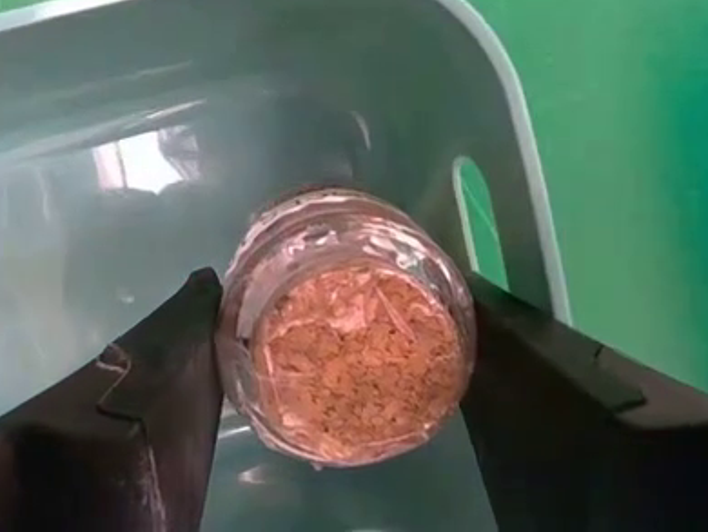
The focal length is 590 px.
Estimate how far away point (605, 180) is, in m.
0.15
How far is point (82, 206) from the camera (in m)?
0.14
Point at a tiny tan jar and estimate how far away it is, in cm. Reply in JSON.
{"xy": [349, 316], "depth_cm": 8.3}
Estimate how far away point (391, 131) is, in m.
0.14
